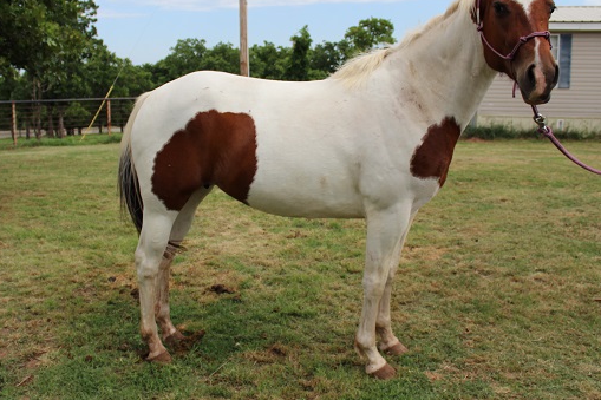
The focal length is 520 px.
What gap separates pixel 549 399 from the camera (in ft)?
9.87

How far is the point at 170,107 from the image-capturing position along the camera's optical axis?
331 centimetres

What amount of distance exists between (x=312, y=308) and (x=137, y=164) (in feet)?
6.00

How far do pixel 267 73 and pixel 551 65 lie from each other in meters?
34.0

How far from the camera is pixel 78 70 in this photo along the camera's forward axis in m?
27.8

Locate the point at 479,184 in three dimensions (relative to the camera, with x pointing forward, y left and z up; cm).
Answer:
(938, -321, 28)

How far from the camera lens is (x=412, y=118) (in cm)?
310

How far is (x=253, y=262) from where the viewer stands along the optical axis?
5433mm

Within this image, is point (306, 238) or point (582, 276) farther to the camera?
point (306, 238)

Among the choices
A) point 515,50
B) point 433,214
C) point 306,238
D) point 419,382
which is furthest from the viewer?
point 433,214

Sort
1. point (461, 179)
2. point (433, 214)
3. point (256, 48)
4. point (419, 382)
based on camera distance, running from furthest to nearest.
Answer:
point (256, 48) → point (461, 179) → point (433, 214) → point (419, 382)

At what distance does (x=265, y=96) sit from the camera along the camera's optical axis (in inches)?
131

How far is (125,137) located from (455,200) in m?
5.94

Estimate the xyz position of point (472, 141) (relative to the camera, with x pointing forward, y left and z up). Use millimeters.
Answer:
(16922, -5587, 1922)

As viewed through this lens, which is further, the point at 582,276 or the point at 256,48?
the point at 256,48

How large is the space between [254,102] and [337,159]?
67 centimetres

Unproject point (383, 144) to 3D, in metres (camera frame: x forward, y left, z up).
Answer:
(3.08, -0.49, 0.33)

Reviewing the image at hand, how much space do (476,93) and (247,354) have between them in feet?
7.30

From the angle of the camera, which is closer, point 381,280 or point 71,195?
point 381,280

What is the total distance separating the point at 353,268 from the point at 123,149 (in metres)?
2.57

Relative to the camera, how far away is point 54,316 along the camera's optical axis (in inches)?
160

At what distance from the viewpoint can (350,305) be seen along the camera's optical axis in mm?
4352

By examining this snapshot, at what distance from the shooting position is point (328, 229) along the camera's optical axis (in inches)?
261
